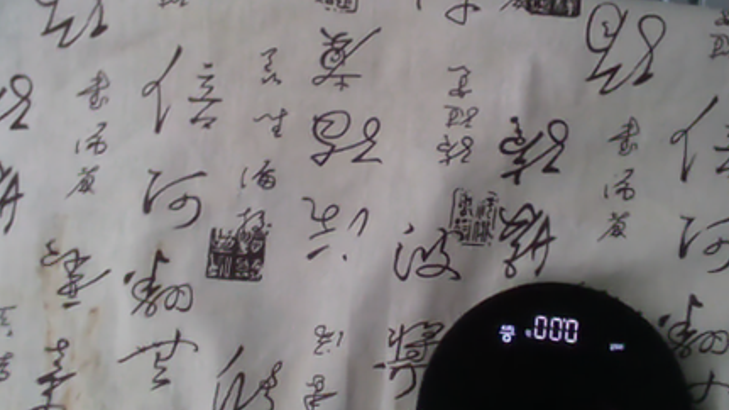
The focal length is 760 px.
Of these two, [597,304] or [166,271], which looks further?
[166,271]

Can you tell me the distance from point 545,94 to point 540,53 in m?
0.023

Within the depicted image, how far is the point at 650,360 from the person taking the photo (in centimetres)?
40.1

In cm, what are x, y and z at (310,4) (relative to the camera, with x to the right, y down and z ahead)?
(-3.0, -11.3, 43.6)

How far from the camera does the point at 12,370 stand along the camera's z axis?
438 millimetres

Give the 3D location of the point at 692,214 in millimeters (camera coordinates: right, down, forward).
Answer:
(186, 5, 424)

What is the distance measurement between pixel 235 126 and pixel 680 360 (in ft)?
0.934

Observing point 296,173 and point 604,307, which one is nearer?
point 604,307

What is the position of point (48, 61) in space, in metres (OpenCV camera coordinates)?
(-0.179, -0.081, 0.450)

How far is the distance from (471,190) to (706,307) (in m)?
0.148

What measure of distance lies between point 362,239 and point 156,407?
14.6 centimetres

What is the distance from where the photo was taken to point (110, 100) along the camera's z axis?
0.449 metres

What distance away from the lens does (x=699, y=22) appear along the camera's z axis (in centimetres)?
41.7

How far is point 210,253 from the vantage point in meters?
0.439

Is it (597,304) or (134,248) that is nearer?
(597,304)

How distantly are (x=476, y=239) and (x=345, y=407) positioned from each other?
11.8cm

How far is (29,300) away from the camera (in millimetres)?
441

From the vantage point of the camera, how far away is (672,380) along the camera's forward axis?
0.399 metres

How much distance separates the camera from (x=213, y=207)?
1.445ft

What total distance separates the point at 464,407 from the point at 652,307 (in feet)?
0.397

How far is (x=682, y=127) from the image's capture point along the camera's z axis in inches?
16.89
